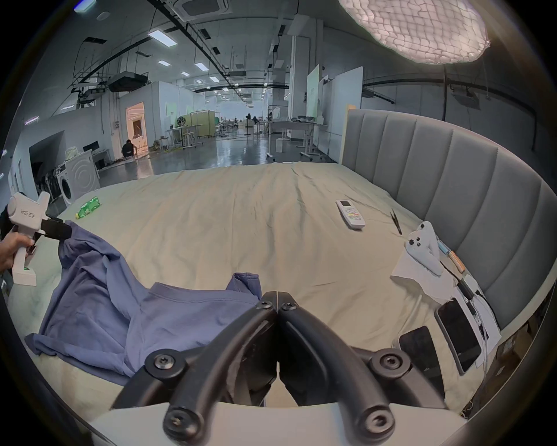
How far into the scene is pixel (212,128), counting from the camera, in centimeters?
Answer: About 546.3 cm
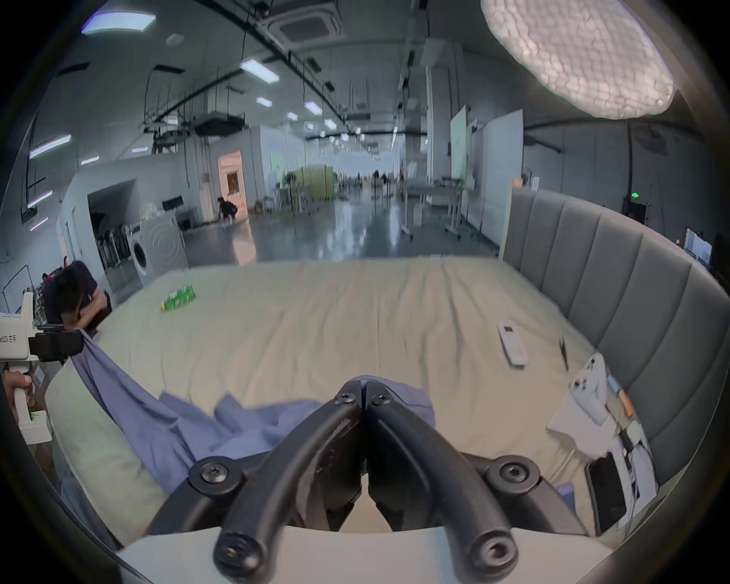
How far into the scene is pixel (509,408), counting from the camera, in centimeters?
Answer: About 30.0 cm
